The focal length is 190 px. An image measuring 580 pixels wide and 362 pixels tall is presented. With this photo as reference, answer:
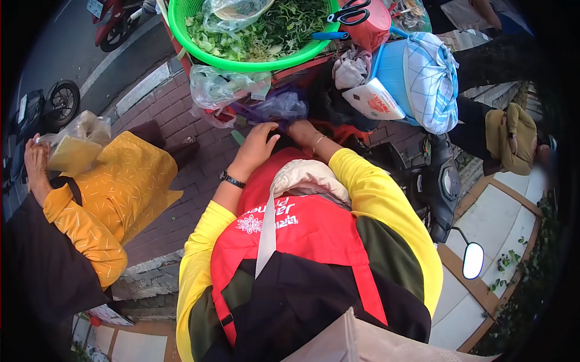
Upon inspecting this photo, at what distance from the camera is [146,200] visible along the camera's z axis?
49.8 cm

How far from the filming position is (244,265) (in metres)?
0.227

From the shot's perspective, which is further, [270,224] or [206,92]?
[206,92]

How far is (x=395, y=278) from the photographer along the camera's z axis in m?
0.155

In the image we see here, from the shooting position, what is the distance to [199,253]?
1.065 feet

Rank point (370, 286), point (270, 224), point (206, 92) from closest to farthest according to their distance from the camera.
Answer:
point (370, 286) < point (270, 224) < point (206, 92)

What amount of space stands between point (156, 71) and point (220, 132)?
28.65 inches

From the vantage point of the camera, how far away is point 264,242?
25.8 cm

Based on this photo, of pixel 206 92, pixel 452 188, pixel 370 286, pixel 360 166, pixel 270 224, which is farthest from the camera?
pixel 452 188

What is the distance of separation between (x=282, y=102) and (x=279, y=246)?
1.633ft

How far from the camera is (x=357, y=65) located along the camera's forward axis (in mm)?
392

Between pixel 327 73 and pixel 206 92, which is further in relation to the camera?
pixel 327 73

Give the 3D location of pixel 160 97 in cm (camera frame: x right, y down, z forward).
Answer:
(-91.4, -59.8, 101.6)

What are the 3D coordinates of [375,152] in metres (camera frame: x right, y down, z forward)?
(0.507, -0.156, 0.959)

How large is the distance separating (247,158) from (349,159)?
246mm

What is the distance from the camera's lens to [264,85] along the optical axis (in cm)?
35.0

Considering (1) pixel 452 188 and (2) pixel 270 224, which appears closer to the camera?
(2) pixel 270 224

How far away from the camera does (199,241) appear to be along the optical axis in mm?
352

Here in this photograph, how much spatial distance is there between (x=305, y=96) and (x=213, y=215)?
1.569 ft

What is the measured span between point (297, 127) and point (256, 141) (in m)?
0.184

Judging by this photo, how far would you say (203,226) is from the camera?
0.368 m

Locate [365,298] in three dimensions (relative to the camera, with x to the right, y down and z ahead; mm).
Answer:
(83, 125, 152)

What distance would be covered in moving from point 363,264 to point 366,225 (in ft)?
0.212
